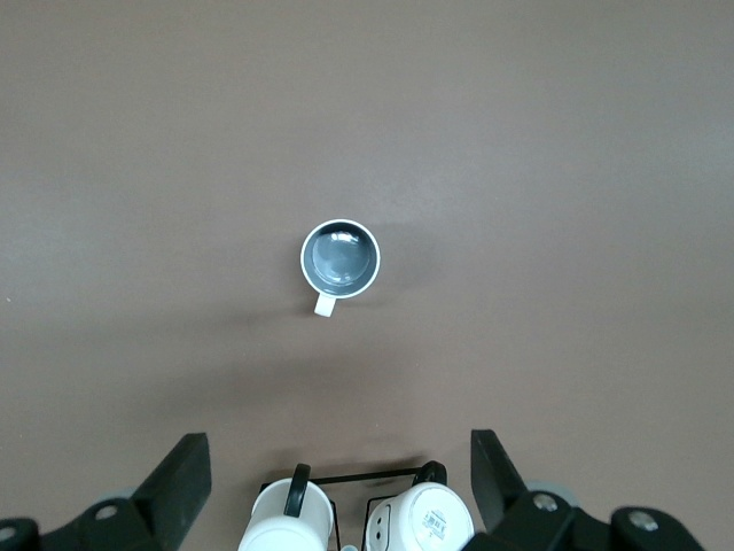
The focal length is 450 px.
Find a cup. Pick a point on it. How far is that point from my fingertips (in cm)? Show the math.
Where the fingertips would meet: pixel (340, 439), depth ≈ 16.4 cm
Cup: pixel (291, 517), depth ≈ 43.7 cm
Ahead = object depth - fingertip depth = 43.7 - 16.4 = 27.3 cm
Right of the fingertips ≈ -6.7 cm
Down from the fingertips ≈ 17.8 cm
Distance = √(ahead² + right² + down²) = √(27.3² + (-6.7)² + 17.8²) = 33.3 cm
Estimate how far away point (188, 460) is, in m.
0.13
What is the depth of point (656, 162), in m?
0.57
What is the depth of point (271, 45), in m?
0.54
